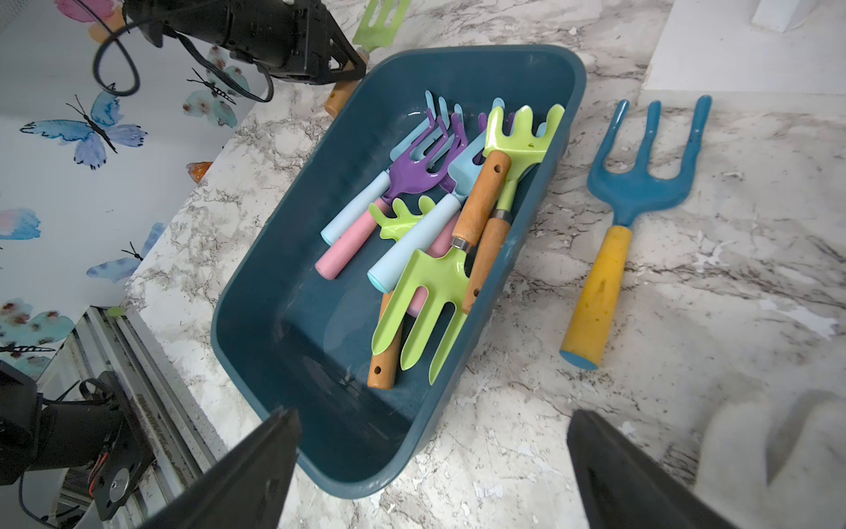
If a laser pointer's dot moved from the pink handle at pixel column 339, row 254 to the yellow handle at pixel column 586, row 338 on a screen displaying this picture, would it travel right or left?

right

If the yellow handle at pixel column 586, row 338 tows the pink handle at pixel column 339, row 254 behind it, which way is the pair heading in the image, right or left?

right

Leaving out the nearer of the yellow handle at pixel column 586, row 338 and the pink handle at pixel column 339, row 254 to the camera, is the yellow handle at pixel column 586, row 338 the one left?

no

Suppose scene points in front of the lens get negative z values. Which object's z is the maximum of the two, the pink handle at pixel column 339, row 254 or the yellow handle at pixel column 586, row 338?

the yellow handle

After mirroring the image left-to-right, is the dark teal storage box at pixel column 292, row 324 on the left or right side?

right

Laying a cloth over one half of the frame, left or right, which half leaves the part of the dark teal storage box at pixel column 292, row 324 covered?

left

